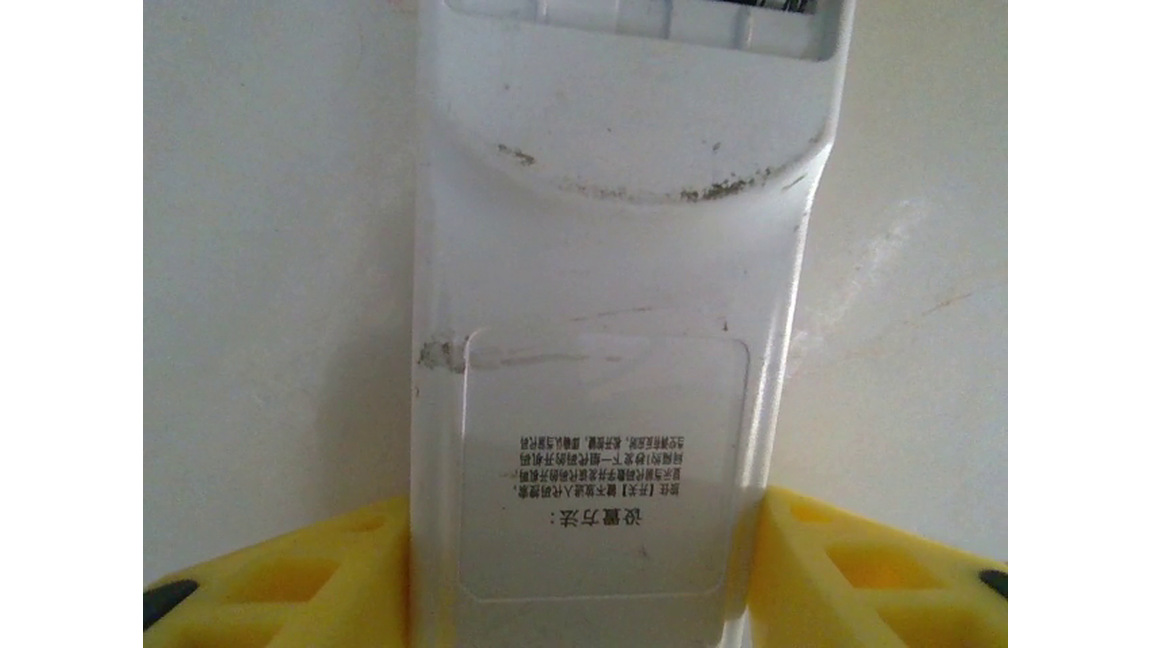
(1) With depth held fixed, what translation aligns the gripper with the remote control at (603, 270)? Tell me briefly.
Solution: Shift it 2 millimetres right and 48 millimetres up.
